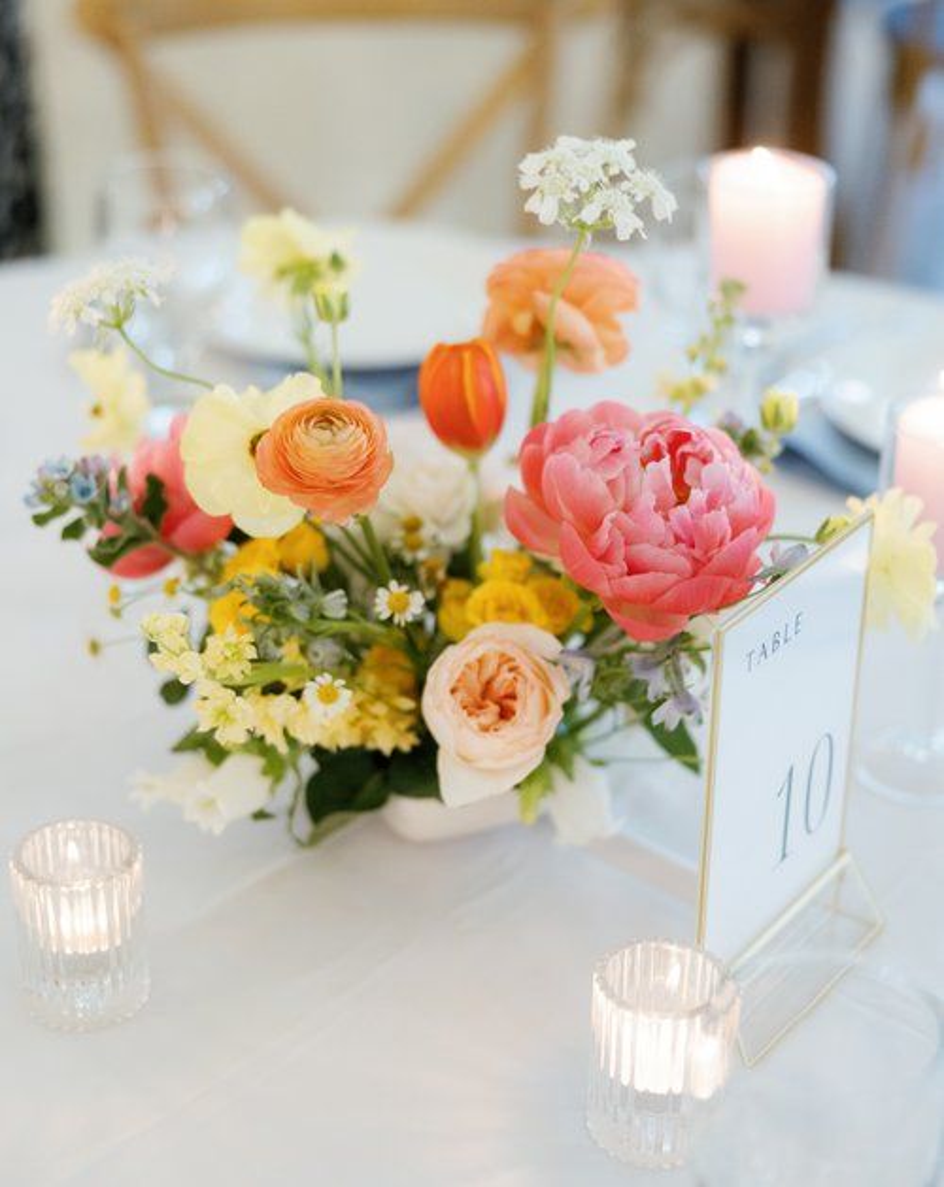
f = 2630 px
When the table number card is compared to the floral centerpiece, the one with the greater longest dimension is the floral centerpiece.
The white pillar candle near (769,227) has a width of 61 mm.
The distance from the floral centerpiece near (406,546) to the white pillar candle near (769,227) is 387 mm.
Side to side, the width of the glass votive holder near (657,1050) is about 50 mm.
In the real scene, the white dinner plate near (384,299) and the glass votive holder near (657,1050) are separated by 785 mm, point to point.
